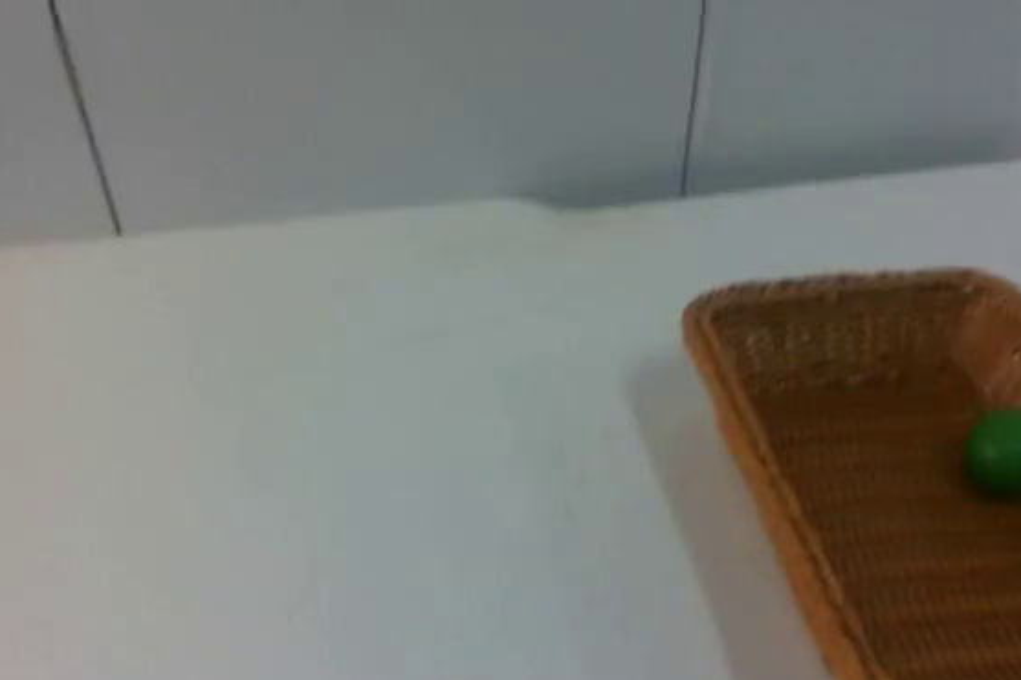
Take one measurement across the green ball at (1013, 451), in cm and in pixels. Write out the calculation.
True size ≈ 4.4 cm
Edge pixels: (1013, 409), (1013, 497)
Apparent size = 497 − 409 = 88 px
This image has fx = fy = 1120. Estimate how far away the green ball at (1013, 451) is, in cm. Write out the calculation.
Distance from the camera = focal length × true size / apparent size = 1120 × 4.4 / 88 = 56.0 cm
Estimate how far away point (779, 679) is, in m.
0.50
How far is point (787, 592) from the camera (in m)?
0.54
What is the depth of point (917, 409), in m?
0.63
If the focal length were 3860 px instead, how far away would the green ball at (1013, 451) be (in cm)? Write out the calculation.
Distance from the camera = focal length × true size / apparent size = 3860 × 4.4 / 88 = 193.0 cm
